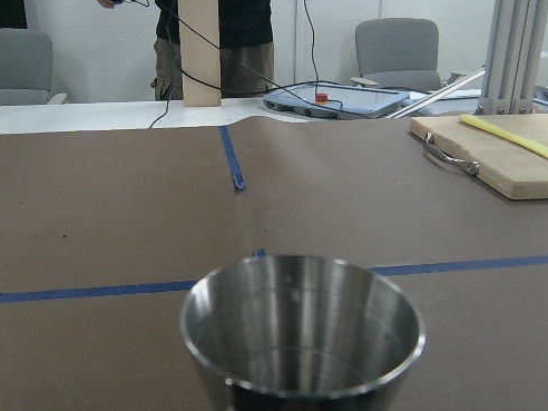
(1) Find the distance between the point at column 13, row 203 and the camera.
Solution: about 0.452 metres
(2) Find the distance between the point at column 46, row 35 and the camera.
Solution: about 2.072 metres
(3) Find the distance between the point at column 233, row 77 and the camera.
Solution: about 1.638 metres
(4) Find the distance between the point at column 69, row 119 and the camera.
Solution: about 1.159 metres
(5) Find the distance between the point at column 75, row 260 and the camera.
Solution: about 0.359 metres
